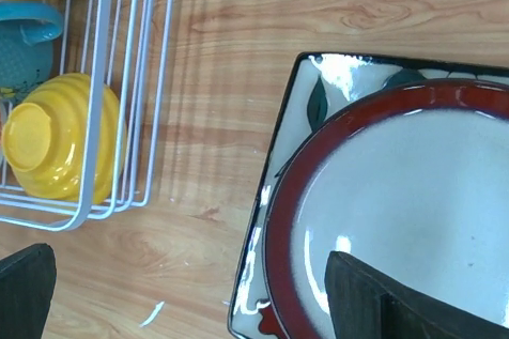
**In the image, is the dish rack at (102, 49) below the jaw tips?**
no

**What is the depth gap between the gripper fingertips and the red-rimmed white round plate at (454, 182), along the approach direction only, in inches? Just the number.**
3.9

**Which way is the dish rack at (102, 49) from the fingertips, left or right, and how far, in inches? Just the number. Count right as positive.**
-2.4

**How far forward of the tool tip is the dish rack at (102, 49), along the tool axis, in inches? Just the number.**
6.9

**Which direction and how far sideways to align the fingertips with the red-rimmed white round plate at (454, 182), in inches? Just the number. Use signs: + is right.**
+6.0

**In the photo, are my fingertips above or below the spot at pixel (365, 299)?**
above

